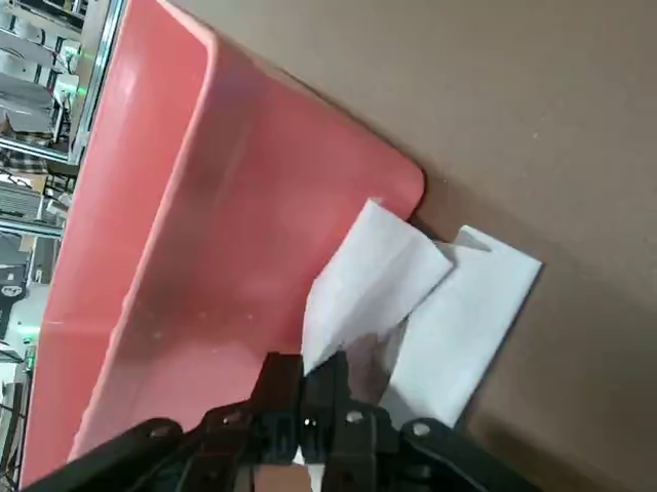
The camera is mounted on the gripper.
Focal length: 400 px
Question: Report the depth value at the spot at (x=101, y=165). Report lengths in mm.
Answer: around 315 millimeters

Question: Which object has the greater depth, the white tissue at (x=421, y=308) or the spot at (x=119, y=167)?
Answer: the spot at (x=119, y=167)

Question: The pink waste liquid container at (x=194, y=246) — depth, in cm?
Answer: around 12.5 centimeters

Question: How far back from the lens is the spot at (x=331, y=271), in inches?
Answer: around 6.2 inches

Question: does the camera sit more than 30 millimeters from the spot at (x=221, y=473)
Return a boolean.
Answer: true

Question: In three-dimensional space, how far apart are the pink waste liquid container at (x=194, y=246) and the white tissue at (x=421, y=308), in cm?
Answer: around 9.0 centimeters

